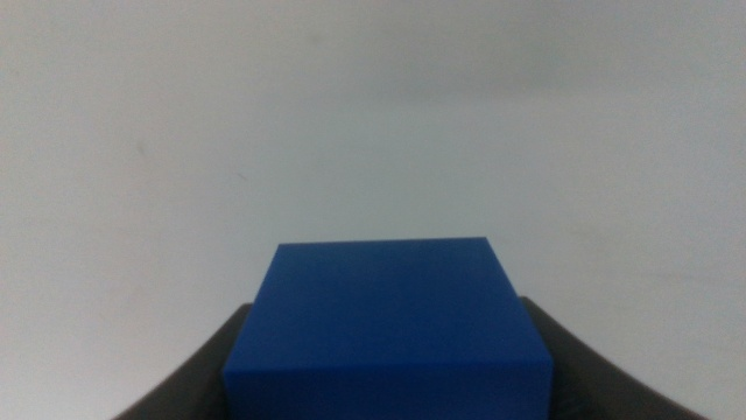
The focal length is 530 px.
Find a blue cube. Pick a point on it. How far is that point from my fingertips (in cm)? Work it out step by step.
Where the fingertips would meet: pixel (395, 339), depth: about 11.9 cm
Blue cube: pixel (389, 336), depth: about 9.7 cm
Ahead = object depth - fingertip depth = 9.7 - 11.9 = -2.2 cm
Right of the fingertips: about -0.2 cm
Down from the fingertips: about -0.6 cm
Straight-line distance = sqrt(ahead^2 + right^2 + down^2) = sqrt((-2.2)^2 + (-0.2)^2 + (-0.6)^2) = 2.3 cm
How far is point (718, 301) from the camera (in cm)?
23.3
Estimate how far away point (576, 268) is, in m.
0.226
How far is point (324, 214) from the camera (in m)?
0.214
